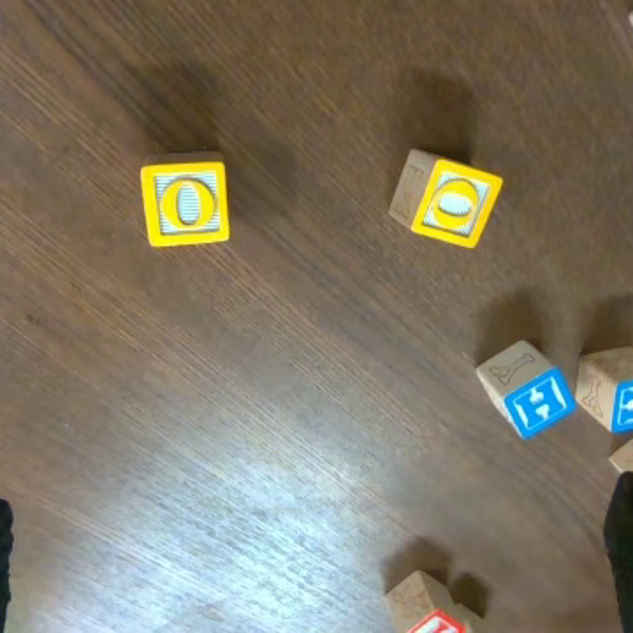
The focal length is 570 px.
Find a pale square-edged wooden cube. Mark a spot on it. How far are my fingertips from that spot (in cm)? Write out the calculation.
Where the fingertips would meet: pixel (285, 519), depth ≈ 9.5 cm
Pale square-edged wooden cube: pixel (625, 385), depth ≈ 27.7 cm
Forward = object depth - fingertip depth = 27.7 - 9.5 = 18.2 cm
Right of the fingertips ≈ 16.4 cm
Down from the fingertips ≈ 0.0 cm
Total distance = sqrt(forward^2 + right^2 + down^2) = sqrt(18.2^2 + 16.4^2 + 0.0^2) = 24.5 cm
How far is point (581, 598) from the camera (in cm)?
38.5
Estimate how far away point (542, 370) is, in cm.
26.9
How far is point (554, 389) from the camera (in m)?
0.27
